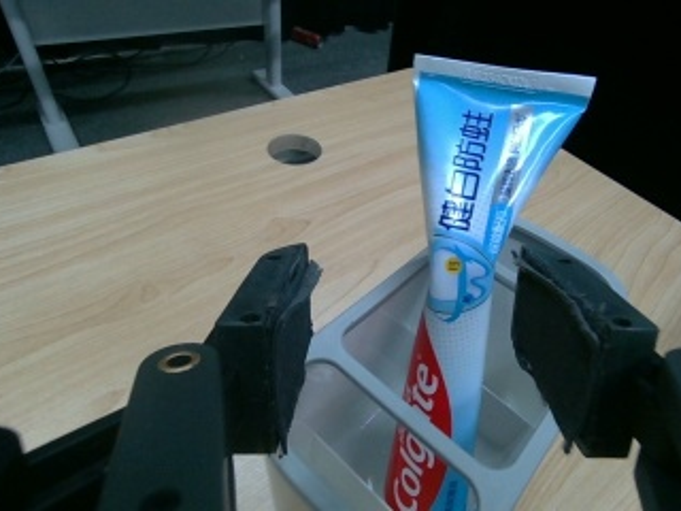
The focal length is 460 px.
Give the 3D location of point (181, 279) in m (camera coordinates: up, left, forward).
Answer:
(-0.016, 0.105, 0.313)

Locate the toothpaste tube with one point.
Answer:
(475, 245)

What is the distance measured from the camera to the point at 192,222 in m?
0.351

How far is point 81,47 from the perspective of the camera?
1757 mm

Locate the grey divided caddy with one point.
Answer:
[364,341]

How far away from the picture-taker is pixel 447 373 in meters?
0.160

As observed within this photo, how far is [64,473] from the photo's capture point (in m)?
0.061

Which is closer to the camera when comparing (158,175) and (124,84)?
(158,175)

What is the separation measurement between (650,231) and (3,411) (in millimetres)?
483

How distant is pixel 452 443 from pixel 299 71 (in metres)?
2.017

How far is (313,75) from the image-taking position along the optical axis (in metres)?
1.945

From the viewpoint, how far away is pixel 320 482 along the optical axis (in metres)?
0.124

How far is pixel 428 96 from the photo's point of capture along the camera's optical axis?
15.5 centimetres

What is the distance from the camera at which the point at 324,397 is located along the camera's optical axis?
0.168 meters

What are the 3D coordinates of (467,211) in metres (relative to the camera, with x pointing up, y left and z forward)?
(0.014, -0.042, 0.150)

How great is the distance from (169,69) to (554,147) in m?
1.956

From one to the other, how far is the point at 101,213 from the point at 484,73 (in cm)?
30.1

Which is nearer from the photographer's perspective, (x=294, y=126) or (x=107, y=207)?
(x=107, y=207)

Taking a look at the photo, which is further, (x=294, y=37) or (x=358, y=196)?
(x=294, y=37)
